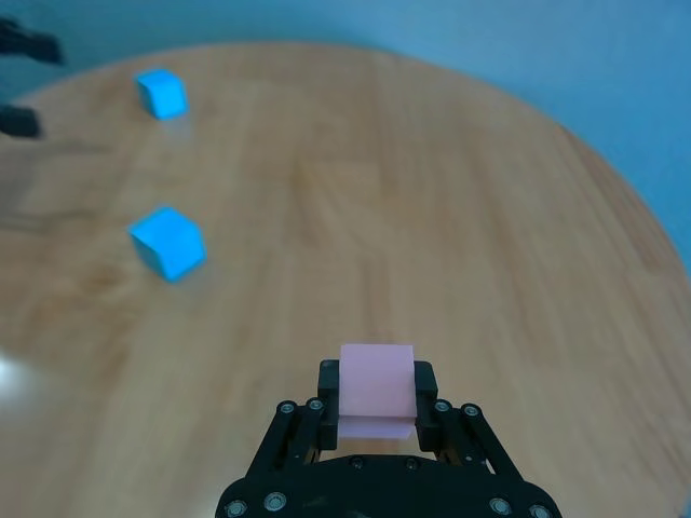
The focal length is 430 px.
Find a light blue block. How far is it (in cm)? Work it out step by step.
Location: (168, 240)
Opposite edges: (151, 213), (187, 271)
Size in pixels = sqrt((187 - 151)^2 + (271 - 213)^2) = 68 px
Physical size: about 4.4 cm
Depth = focal length * physical size / size in pixels = 430 * 4.4 / 68 = 27.8 cm
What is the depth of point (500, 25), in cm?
46.0
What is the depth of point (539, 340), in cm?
26.8
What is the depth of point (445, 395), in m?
0.239
